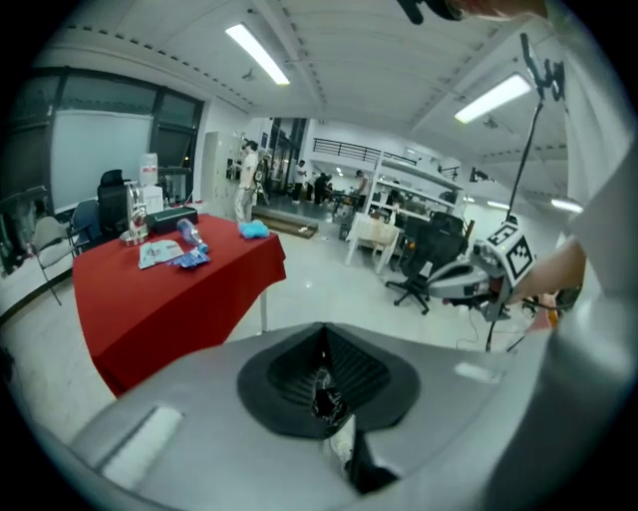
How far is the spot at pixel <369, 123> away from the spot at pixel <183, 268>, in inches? Close to 153.0 inches.
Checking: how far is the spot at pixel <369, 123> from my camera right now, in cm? The depth is 260.5 centimetres.
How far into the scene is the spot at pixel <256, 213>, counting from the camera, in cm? Its depth is about 352.1 centimetres.
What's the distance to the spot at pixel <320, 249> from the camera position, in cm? About 273.2 centimetres from the camera.
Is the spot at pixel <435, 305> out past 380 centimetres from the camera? no
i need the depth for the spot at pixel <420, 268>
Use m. About 1.416 metres.
